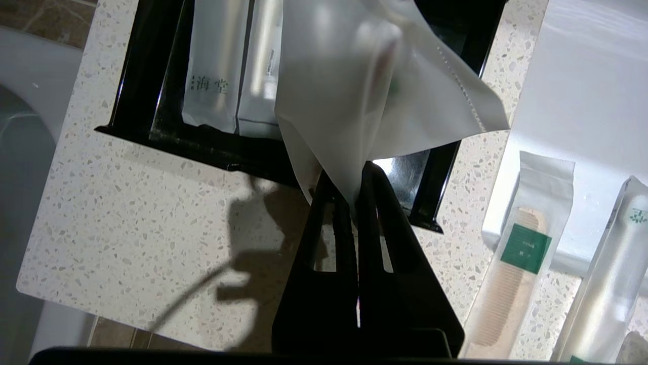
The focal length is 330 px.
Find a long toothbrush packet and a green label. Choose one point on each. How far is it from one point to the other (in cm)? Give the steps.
Long toothbrush packet: pixel (612, 284), depth ≈ 22.3 cm
Green label: pixel (526, 253), depth ≈ 23.1 cm
Difference across the image ≈ 5.8 cm
Depth difference = 23.1 - 22.3 = 0.8 cm
Straight-line distance = sqrt(difference across the image^2 + depth difference^2) = sqrt(5.8^2 + 0.8^2) = 5.9 cm
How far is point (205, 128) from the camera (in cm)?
23.1
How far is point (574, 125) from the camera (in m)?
0.36
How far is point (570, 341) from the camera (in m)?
0.23
